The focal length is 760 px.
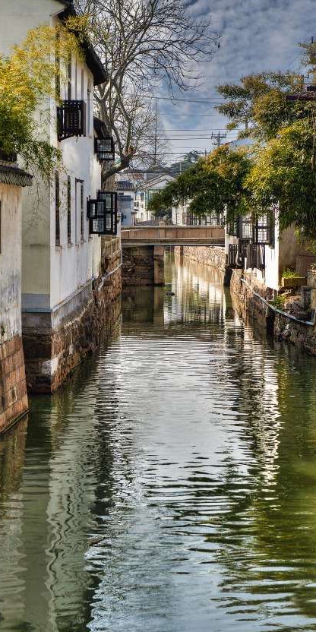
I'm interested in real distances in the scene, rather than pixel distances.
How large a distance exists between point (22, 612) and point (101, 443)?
6.20 m

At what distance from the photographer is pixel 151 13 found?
30903 mm

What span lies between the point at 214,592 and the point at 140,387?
10794mm

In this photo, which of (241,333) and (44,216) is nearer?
(44,216)

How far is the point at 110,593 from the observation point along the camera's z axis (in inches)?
296

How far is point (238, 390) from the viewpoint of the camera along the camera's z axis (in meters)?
17.9

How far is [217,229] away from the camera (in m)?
49.6

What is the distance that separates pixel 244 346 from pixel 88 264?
608 centimetres

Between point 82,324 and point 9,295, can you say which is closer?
point 9,295

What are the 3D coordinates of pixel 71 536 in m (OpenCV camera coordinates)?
(-1.01, 2.60, 9.04)

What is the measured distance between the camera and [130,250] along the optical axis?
50.9 meters

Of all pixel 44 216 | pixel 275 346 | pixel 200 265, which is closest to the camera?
pixel 44 216

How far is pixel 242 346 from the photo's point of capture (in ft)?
83.8

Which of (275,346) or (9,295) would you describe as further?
(275,346)

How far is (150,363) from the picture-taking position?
71.1 ft

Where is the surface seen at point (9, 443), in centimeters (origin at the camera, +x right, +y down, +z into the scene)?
(-249, 215, 1285)

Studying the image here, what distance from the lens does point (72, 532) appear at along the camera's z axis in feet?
30.1

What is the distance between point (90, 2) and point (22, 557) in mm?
27511

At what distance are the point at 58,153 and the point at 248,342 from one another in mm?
12147

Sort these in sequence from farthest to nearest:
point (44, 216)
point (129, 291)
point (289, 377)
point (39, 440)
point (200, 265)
1. point (200, 265)
2. point (129, 291)
3. point (289, 377)
4. point (44, 216)
5. point (39, 440)

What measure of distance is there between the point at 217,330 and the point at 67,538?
69.8 feet

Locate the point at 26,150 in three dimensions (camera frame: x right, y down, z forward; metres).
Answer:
(-2.65, -3.36, 15.30)

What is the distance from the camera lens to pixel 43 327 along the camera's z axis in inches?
648
